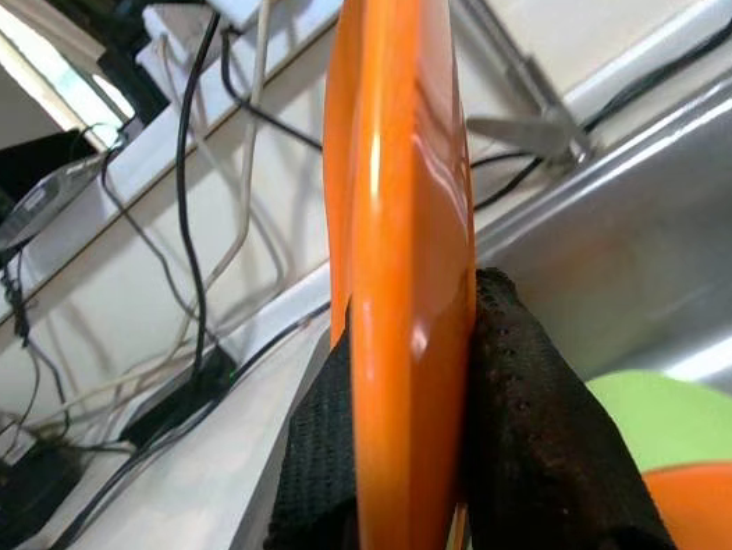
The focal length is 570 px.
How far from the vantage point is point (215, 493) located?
1.334 feet

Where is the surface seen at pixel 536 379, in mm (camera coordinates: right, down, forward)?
(20, 12, 66)

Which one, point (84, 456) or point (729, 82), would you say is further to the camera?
point (84, 456)

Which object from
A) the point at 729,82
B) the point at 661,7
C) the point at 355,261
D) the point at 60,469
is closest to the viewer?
the point at 355,261

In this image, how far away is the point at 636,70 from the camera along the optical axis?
0.427m

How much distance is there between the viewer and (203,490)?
422 mm

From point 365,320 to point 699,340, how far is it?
1.399 ft

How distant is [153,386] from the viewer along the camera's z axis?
2.116 feet

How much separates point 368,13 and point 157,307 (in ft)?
1.967

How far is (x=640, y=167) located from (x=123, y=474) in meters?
0.524

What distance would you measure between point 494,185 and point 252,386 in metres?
0.287

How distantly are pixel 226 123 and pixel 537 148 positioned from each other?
0.271 meters

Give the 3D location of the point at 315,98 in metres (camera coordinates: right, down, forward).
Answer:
(-0.045, -0.154, 0.480)

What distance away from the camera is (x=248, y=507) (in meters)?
0.348

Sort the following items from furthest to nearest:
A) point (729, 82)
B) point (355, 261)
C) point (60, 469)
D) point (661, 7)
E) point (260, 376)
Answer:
point (60, 469) > point (260, 376) > point (661, 7) > point (729, 82) > point (355, 261)

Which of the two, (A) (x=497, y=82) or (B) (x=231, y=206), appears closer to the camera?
(A) (x=497, y=82)

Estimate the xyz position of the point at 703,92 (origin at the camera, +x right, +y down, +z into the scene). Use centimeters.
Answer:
(22.6, -12.2, 35.7)

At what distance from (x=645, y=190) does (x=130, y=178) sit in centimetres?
43.5

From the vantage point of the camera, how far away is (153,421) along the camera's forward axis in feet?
1.947

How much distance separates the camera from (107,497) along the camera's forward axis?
1.836 ft

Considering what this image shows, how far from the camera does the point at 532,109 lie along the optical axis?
40.1 cm

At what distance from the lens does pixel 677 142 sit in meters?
0.353

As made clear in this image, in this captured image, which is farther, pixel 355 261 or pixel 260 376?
pixel 260 376
